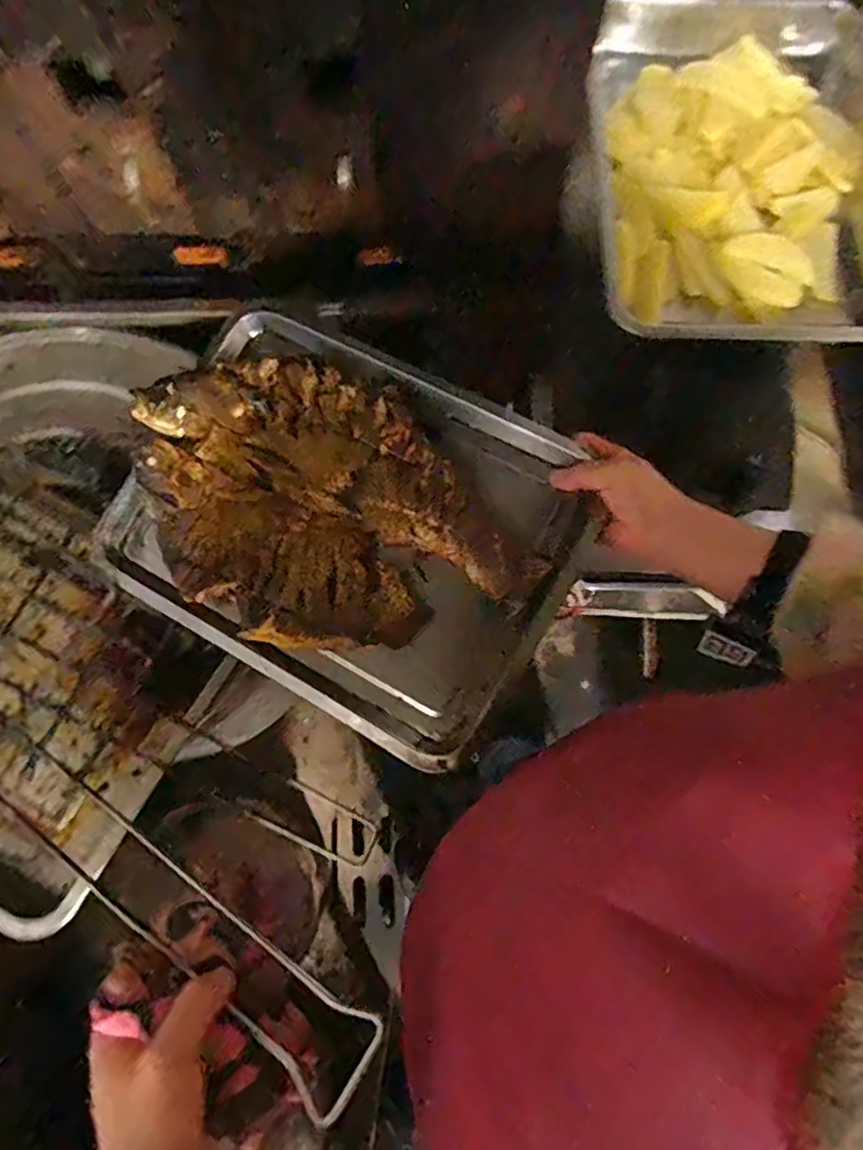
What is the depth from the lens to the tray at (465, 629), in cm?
55.0
